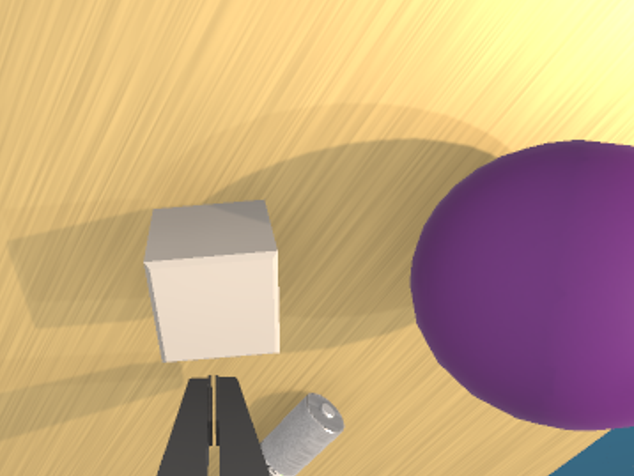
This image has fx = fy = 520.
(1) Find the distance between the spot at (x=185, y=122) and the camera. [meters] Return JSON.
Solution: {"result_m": 0.112}
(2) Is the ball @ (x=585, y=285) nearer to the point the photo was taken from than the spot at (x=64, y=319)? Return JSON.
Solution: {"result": true}
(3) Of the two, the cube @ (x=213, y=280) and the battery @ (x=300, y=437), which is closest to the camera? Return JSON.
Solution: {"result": "cube"}
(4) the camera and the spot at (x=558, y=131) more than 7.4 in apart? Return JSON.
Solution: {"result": false}
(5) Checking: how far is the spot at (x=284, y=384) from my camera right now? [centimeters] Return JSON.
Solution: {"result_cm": 15.5}
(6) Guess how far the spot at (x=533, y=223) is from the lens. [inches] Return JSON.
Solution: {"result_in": 3.7}
